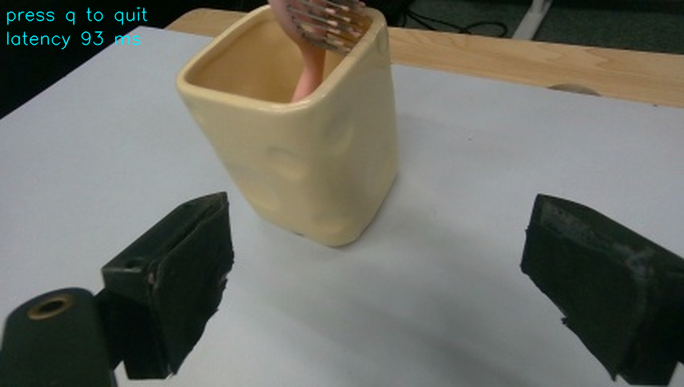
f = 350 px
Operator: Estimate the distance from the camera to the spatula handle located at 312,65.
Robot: From the viewpoint of this photo, the spatula handle located at 312,65 is 16.0 cm away.
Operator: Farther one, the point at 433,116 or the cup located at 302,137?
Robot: When the point at 433,116 and the cup located at 302,137 are compared by camera distance, the farther is the point at 433,116.
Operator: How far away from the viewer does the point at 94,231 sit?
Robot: Relative to the camera, the point at 94,231 sits at a depth of 26.6 cm.
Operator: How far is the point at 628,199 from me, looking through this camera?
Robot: The camera sees the point at 628,199 at a depth of 20.2 cm.
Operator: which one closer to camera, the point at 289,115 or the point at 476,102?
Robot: In the comparison between the point at 289,115 and the point at 476,102, the closer to the camera is the point at 289,115.
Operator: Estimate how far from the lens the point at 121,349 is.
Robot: The photo places the point at 121,349 at a depth of 6.4 cm.
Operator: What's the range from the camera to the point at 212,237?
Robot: The distance between the lens and the point at 212,237 is 8.0 cm.
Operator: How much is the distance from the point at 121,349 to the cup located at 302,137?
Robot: The 3D distance between the point at 121,349 and the cup located at 302,137 comes to 9.6 cm.
